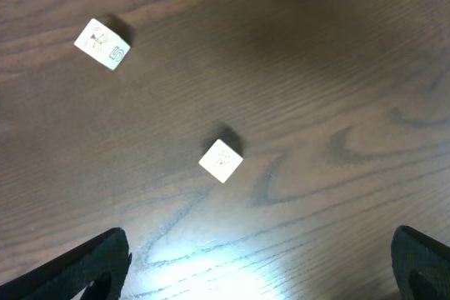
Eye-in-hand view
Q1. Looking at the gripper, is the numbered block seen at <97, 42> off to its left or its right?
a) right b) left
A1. b)

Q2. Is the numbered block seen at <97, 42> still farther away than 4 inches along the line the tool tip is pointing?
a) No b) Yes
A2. b)

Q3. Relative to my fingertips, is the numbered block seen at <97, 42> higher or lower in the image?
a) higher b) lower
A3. a)

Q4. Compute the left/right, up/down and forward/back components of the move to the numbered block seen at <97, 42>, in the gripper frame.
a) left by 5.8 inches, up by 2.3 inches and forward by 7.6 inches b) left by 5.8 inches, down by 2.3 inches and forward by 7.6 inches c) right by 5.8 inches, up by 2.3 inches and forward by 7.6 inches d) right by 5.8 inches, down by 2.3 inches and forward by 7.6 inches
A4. a)

